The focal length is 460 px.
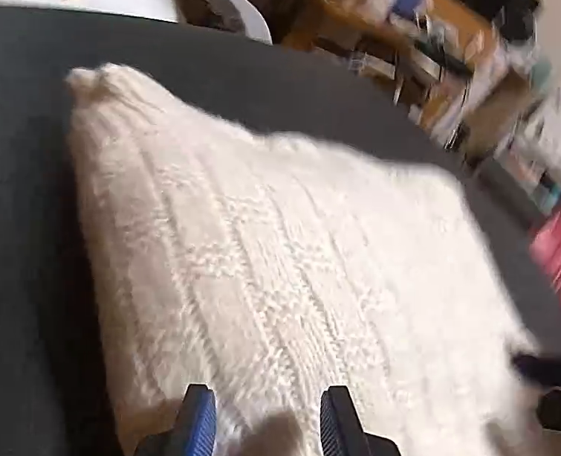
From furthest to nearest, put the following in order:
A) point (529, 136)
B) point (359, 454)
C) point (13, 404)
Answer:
1. point (529, 136)
2. point (13, 404)
3. point (359, 454)

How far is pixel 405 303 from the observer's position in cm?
19.8

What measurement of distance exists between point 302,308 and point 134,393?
0.064m

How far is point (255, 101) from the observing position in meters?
0.378

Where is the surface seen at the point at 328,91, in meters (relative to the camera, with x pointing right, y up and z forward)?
(0.055, 0.156, 0.504)

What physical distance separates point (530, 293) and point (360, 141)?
9.46 inches

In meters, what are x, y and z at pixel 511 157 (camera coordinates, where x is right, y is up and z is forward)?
(1.371, 0.445, 2.445)

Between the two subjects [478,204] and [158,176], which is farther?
[478,204]

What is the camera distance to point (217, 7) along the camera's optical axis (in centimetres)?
70.8

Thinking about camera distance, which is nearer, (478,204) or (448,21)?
(478,204)

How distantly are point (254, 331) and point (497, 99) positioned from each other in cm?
292.1

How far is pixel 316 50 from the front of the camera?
47.74 inches

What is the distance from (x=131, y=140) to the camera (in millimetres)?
182

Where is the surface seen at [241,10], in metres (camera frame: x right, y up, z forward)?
(-0.061, 0.354, 0.678)

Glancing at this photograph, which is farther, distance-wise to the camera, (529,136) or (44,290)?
(529,136)

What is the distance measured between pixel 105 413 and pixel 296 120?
1.005 feet

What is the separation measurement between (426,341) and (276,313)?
0.269ft

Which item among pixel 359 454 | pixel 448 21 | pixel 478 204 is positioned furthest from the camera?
pixel 448 21

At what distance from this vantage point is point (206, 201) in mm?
168

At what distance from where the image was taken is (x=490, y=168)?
2.483m

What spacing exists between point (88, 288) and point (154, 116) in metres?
0.082

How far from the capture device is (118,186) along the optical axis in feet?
0.548

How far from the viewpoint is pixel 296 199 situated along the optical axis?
198mm
